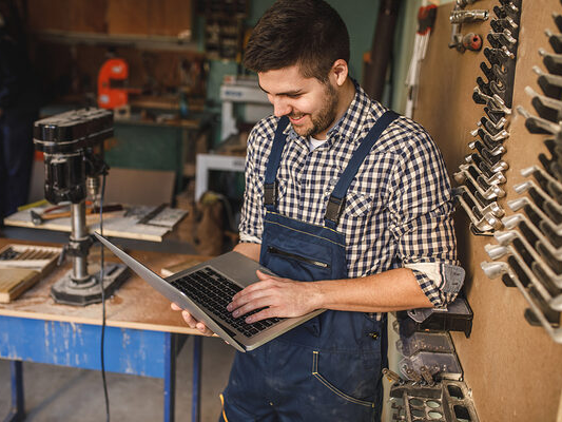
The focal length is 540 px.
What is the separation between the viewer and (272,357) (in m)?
1.44

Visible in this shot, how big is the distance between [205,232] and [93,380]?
1471 mm

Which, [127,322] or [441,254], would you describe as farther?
[127,322]

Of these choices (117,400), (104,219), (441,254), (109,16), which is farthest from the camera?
(109,16)

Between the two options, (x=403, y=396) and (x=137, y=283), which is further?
(x=137, y=283)

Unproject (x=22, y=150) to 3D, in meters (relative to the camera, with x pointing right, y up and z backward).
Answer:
(-2.31, 0.54, -4.86)

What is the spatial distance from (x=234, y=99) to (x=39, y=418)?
3.22m

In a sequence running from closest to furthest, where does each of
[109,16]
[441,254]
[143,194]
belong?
[441,254]
[143,194]
[109,16]

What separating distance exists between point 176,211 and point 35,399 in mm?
1282

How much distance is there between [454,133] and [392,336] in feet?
3.98

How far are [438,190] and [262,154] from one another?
518 millimetres

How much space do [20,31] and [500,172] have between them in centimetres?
603

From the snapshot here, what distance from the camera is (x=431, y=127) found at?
76.4 inches

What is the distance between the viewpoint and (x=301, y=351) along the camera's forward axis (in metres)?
1.40

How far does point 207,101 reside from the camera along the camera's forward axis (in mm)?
6051

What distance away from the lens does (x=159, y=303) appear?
1.92 m

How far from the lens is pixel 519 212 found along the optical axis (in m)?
0.99

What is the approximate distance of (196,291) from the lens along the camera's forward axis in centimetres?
144

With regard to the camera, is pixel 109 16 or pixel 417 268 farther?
pixel 109 16

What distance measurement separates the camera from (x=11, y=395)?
2759 mm

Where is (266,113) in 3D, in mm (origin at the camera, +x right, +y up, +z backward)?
(-158, 1047, -5825)

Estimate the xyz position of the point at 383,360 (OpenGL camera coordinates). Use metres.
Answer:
(0.28, -0.41, -1.49)

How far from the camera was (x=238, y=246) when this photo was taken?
5.42ft
